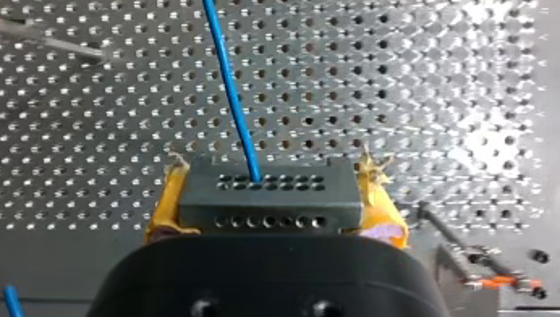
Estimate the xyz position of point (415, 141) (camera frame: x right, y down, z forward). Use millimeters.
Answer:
(111, -14, 402)

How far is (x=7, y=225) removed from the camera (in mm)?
438

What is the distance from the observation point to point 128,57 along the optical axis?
1.351 feet

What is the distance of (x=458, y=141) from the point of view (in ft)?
1.311

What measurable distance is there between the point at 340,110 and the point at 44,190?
27.2cm

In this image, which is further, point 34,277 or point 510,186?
point 34,277

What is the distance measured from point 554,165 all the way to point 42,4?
0.445 m

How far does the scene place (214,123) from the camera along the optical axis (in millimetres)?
415

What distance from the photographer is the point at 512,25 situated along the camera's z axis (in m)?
0.386

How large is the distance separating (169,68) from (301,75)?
4.45 inches

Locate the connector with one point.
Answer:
[264, 191]

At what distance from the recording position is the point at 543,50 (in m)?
0.386

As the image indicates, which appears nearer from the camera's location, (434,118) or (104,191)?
(434,118)

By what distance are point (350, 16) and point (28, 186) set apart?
318mm

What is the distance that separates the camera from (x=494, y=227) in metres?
0.405

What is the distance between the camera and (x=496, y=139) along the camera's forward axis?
15.62 inches

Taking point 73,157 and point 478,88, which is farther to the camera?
point 73,157

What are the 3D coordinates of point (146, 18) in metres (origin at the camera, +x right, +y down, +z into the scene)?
(-0.113, -0.118, 0.407)
